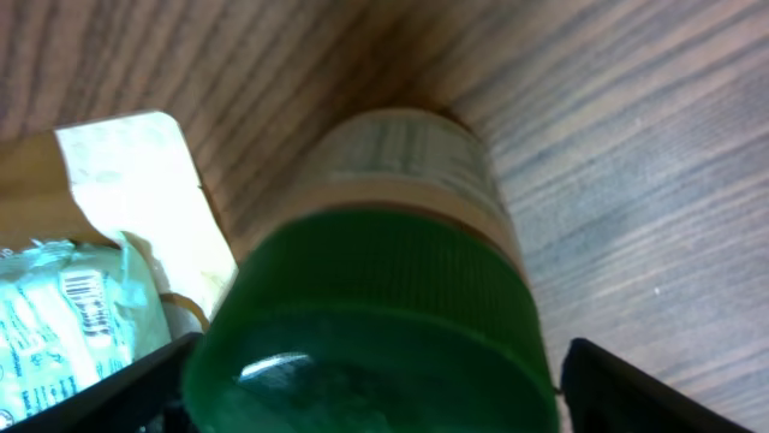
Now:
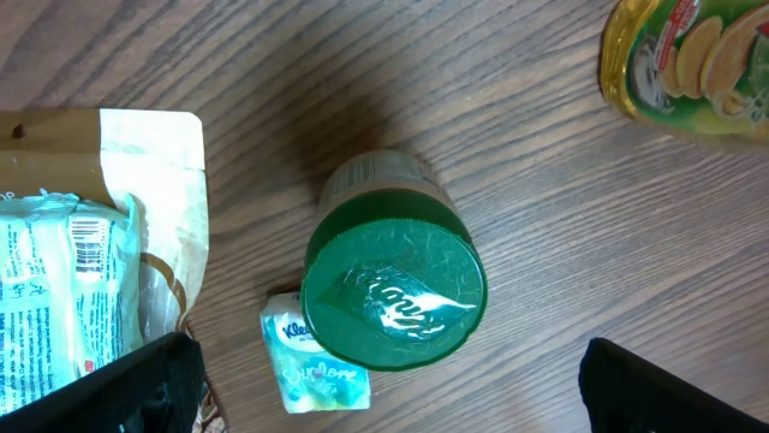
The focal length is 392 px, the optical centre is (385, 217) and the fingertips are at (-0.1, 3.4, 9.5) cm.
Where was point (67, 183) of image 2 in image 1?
[54, 229]
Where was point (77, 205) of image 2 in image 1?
[72, 254]
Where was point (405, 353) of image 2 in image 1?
out of view
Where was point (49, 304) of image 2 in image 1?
[73, 373]
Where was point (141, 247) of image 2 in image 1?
[157, 289]
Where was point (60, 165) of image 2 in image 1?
[36, 210]
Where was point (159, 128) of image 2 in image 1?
[129, 142]
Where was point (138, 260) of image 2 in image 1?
[159, 304]
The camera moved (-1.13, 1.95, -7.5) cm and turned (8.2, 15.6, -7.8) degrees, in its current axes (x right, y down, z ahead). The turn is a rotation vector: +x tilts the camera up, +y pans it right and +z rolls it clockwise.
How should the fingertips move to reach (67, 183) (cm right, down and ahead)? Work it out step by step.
Same point in image 1: (54, 229)
Lens distortion: small
With the camera's turn undone = (54, 229) rotated by (-8.2, -15.6, 7.8) degrees = (-197, 229)
Shift in x = -197 - 67 = -264 px
Pixels from centre = -197 - 385 = -582 px
Depth = (focal length · move right - pixels from centre · move ahead) / shift = (392 · (-1.13) - (-582) · (-7.5)) / (-264) = (-442.96 - 4365) / (-264) = -4807.96 / (-264) = 18.2 cm
Right of the camera ≈ -15.0 cm
Down from the camera ≈ -1.6 cm
Offset = (right, down, depth) - fingertips = (-15.0, -1.6, 18.2) - (-0.1, 3.4, 9.5) = (-14.9, -5.0, 8.7) cm
Is that point where the fingertips would close? no
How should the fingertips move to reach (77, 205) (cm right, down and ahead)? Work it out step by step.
Same point in image 1: (72, 254)
Lens distortion: small
With the camera's turn undone = (72, 254) rotated by (-8.2, -15.6, 7.8) degrees = (-177, 267)
Shift in x = -177 - 77 = -254 px
Pixels from centre = -177 - 385 = -562 px
Depth = (focal length · move right - pixels from centre · move ahead) / shift = (392 · (-1.13) - (-562) · (-7.5)) / (-254) = (-442.96 - 4215) / (-254) = -4657.96 / (-254) = 18.3 cm
Right of the camera ≈ -14.6 cm
Down from the camera ≈ -0.6 cm
Offset = (right, down, depth) - fingertips = (-14.6, -0.6, 18.3) - (-0.1, 3.4, 9.5) = (-14.5, -4.0, 8.8) cm
Is that point where the fingertips would close? no
